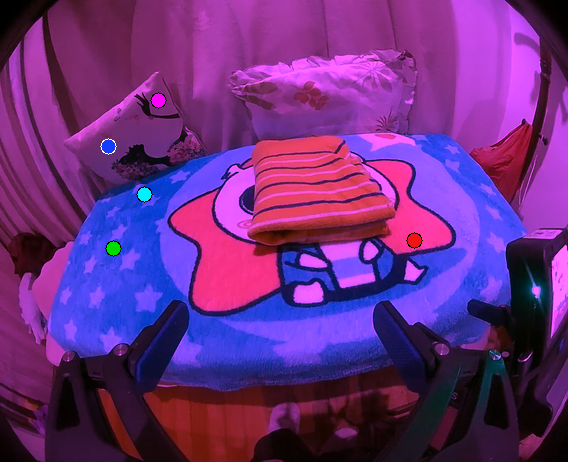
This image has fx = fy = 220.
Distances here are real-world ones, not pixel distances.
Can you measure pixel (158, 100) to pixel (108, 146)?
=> 7 inches
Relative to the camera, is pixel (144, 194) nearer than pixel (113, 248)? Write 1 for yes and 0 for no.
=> 0
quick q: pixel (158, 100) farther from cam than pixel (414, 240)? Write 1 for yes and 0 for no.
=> 1
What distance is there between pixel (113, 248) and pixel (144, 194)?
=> 7 inches
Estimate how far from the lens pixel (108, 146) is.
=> 16 inches
